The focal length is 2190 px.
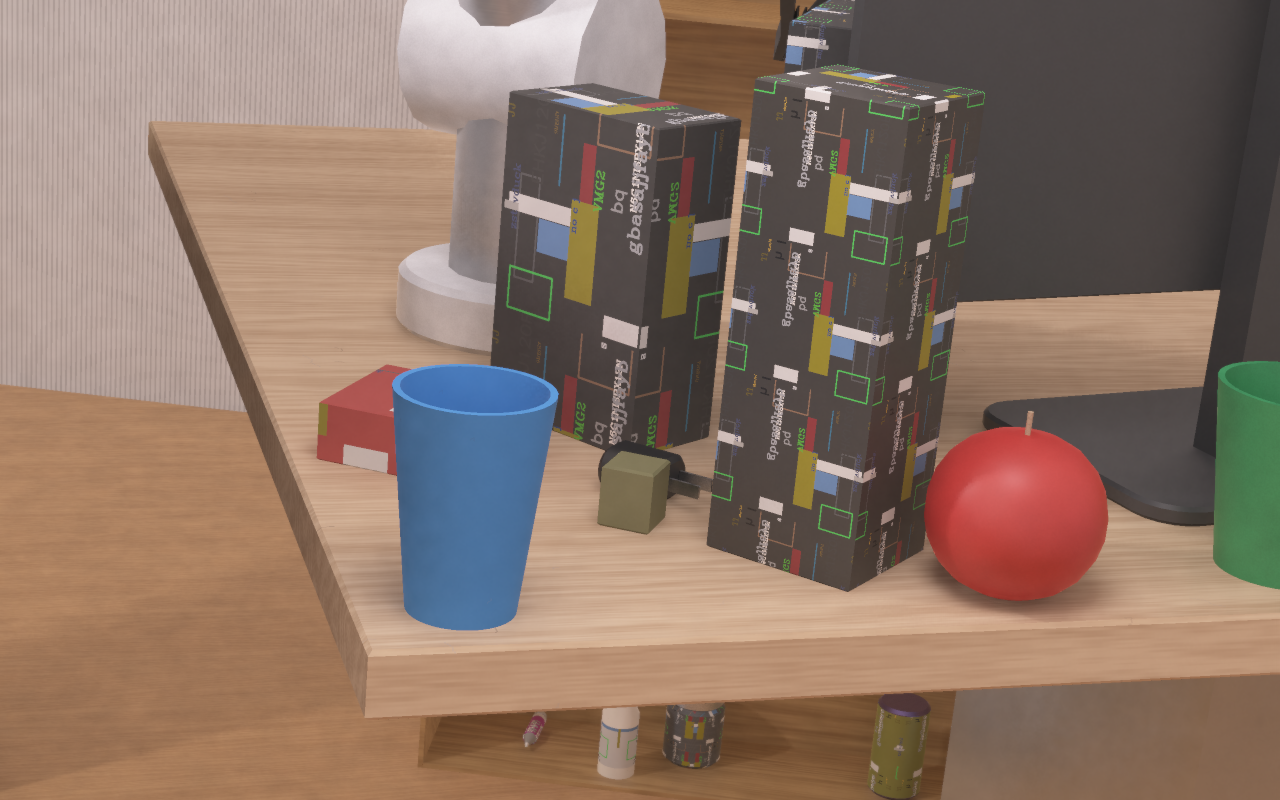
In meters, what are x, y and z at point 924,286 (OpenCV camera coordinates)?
(0.121, -0.048, 0.931)

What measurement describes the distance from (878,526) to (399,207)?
0.691 m

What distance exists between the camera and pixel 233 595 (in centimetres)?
317.7

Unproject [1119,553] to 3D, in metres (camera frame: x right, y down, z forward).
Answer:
(0.223, 0.071, 1.019)

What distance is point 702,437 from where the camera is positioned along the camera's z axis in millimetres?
1122

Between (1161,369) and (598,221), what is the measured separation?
1.411 feet

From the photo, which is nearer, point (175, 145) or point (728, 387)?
point (728, 387)

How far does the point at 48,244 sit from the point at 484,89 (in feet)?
9.403

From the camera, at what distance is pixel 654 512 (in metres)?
0.989

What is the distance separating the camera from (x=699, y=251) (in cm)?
107.9

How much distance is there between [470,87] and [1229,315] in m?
0.425

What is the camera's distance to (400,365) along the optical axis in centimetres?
119.8

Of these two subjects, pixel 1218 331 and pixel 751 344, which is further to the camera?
pixel 1218 331

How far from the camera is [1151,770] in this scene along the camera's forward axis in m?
2.144

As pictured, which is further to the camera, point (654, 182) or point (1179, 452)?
point (1179, 452)

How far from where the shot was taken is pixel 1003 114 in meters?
1.033

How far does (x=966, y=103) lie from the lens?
3.023 ft
